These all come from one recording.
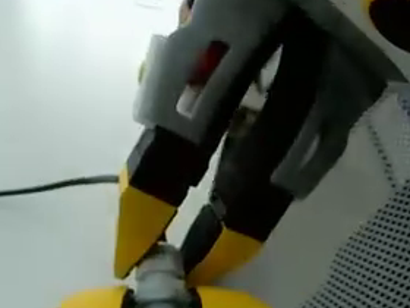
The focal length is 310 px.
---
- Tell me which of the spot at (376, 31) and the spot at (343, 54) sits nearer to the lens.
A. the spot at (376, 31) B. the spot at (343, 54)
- A
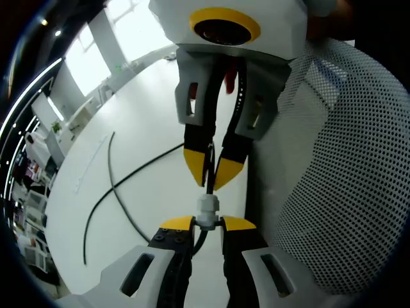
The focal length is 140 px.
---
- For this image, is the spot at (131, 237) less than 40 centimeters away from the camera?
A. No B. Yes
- B
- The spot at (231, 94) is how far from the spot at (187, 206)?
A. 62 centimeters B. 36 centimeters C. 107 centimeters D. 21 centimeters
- B
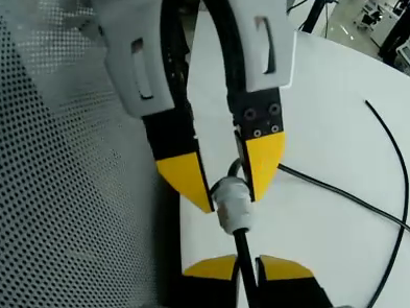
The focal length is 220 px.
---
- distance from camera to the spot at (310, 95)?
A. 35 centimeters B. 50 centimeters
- A
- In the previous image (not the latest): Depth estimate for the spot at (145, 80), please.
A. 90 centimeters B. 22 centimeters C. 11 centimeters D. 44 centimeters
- A
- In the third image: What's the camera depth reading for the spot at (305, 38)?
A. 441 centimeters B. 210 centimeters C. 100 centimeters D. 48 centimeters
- D
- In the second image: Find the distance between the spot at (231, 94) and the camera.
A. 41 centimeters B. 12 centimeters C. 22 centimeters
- A
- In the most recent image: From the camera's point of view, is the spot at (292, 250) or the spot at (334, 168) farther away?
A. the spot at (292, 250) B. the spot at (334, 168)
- B
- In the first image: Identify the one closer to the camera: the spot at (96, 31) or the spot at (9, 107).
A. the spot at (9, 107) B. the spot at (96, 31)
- A
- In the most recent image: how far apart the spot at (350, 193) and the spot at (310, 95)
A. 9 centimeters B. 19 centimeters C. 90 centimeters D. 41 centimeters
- B
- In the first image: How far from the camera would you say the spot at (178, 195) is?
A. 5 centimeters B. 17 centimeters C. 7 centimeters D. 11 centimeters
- D
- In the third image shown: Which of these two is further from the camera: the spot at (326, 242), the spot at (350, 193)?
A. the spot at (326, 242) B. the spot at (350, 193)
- B
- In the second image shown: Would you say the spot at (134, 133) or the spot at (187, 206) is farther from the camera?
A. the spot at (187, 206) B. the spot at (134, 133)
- B
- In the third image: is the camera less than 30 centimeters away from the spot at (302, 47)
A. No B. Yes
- A
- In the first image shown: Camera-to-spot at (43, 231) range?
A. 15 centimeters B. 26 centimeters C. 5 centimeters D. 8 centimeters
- B
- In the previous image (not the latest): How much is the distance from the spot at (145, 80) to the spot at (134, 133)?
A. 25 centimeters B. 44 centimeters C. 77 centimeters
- C
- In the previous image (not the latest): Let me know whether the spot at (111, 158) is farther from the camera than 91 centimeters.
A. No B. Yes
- A
